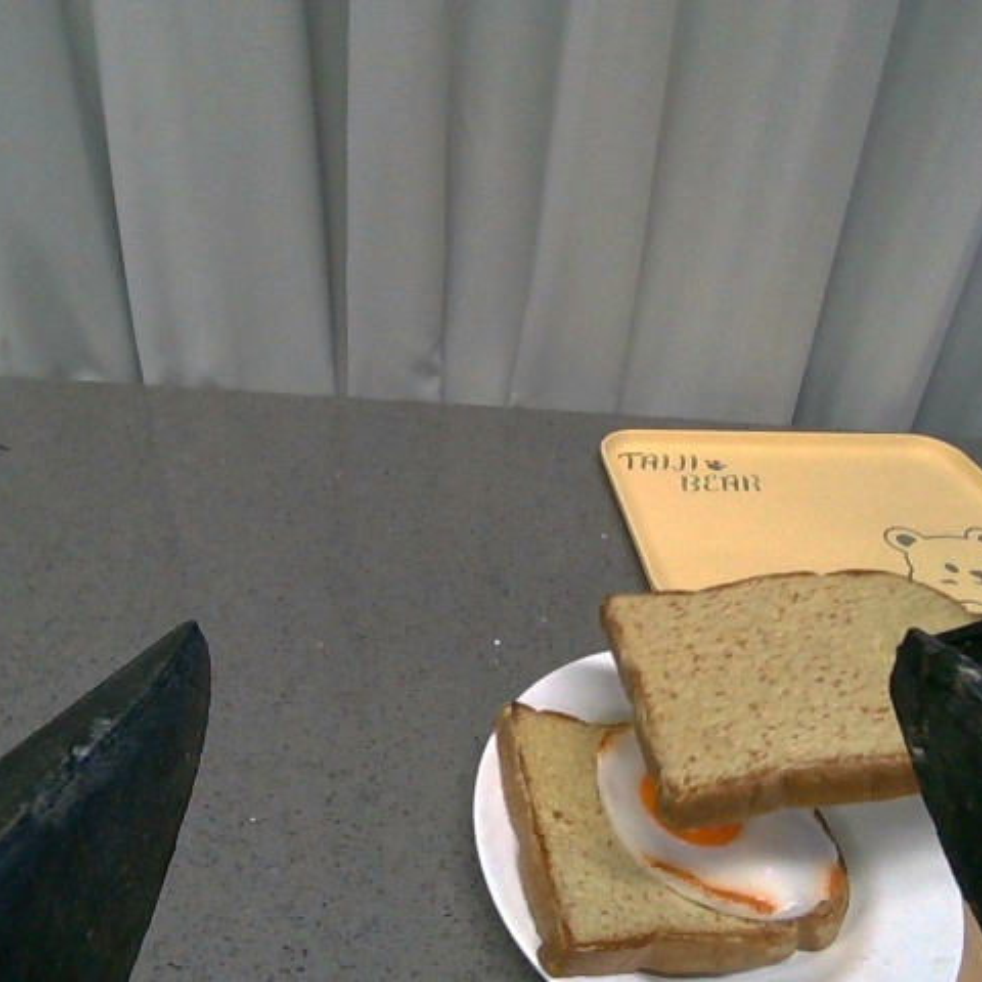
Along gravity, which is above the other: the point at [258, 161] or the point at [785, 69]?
the point at [785, 69]
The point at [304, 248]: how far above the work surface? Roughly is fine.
around 14 centimeters
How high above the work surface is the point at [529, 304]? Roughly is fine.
around 10 centimeters
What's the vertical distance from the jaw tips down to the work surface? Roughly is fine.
around 25 centimeters
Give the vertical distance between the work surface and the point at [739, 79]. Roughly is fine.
around 28 centimeters
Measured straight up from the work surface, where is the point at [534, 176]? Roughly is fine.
around 20 centimeters
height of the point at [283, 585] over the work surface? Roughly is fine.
around 0 centimeters
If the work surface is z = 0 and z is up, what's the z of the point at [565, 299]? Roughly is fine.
around 11 centimeters
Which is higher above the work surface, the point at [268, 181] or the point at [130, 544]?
the point at [268, 181]
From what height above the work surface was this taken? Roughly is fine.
around 32 centimeters
